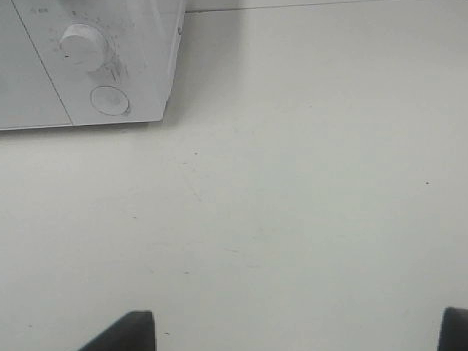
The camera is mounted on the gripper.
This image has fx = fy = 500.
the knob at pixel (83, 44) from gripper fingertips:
39.7 cm
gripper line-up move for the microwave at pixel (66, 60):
19.2 cm left, then 4.3 cm up
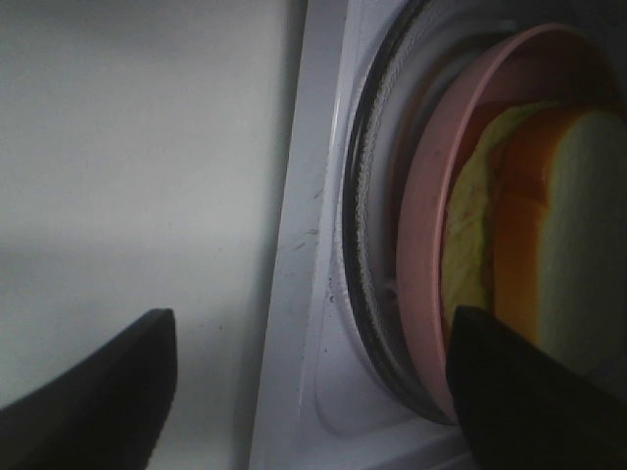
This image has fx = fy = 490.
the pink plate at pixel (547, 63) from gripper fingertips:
20.9 cm
